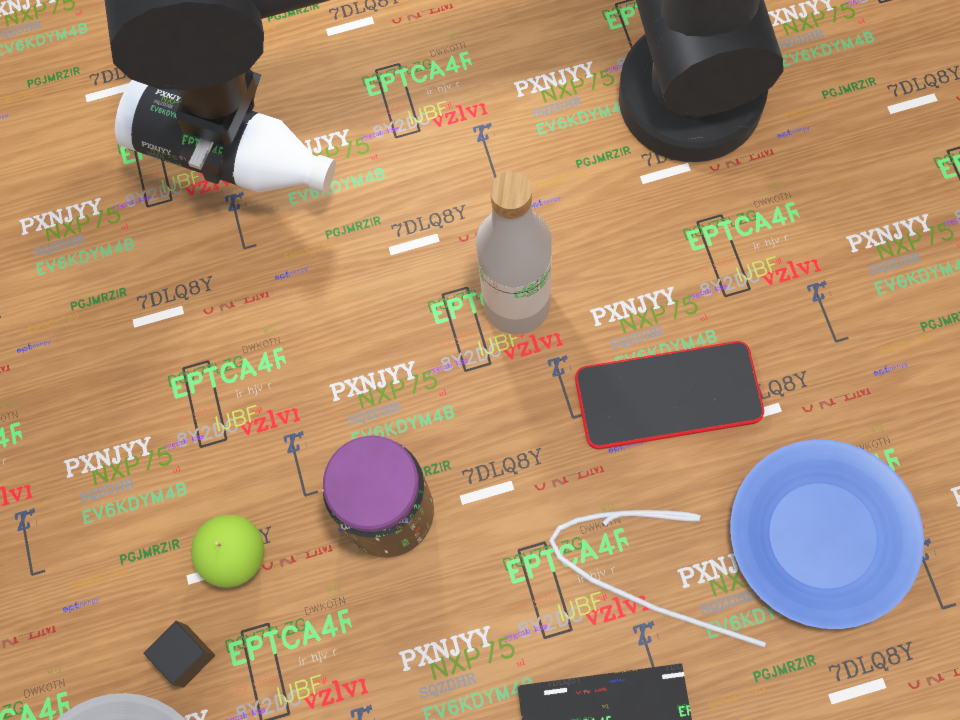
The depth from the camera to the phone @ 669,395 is 1.09 meters.
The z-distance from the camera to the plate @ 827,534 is 1.05 meters.
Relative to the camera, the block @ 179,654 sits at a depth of 1.01 meters.
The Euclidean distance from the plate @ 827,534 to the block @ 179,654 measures 0.54 meters.
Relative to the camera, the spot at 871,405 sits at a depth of 1.09 meters.
